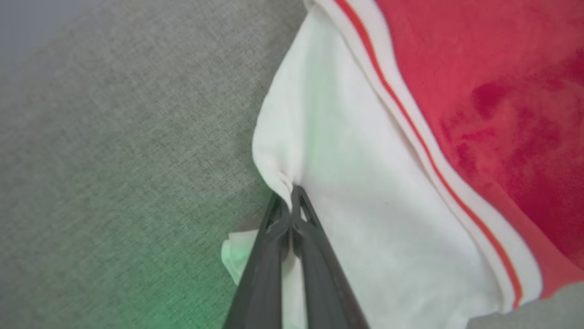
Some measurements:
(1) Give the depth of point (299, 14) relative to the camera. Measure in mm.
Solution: About 107mm.
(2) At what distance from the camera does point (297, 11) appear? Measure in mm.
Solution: About 107mm.
